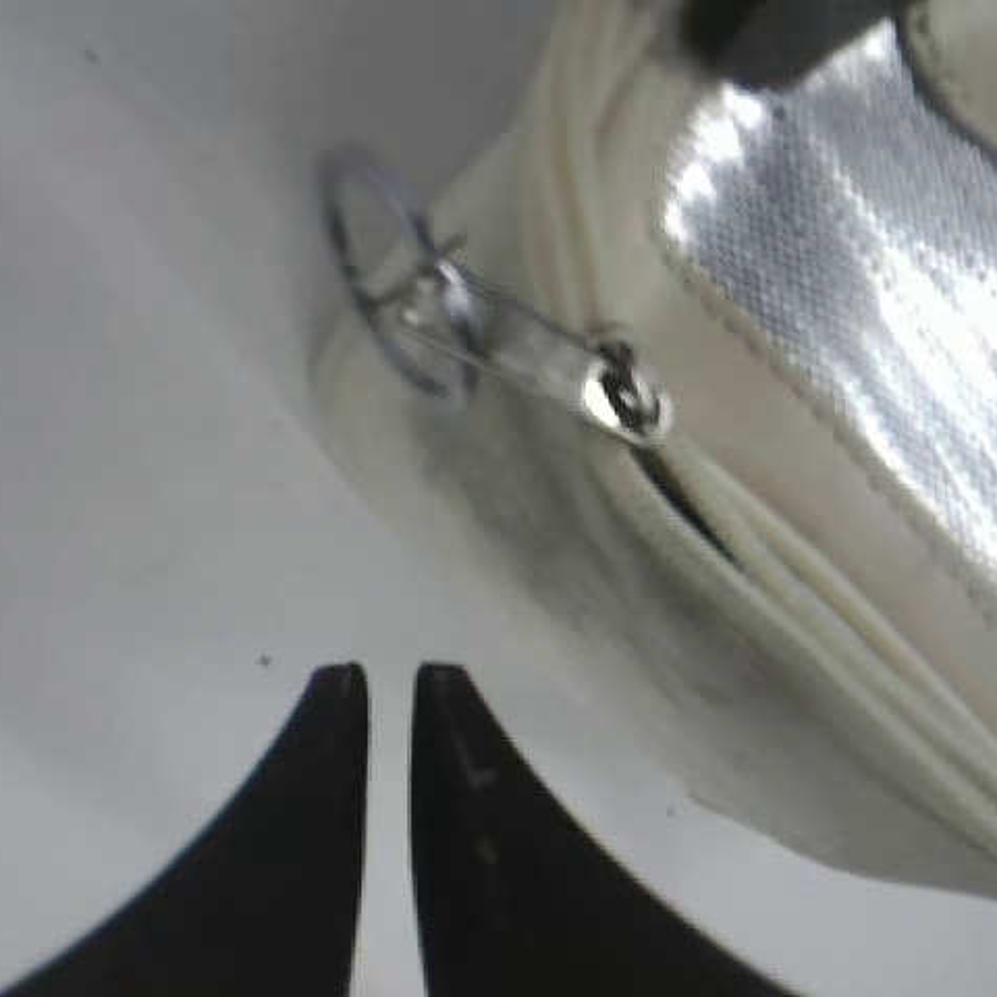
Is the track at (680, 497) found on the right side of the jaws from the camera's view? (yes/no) Yes.
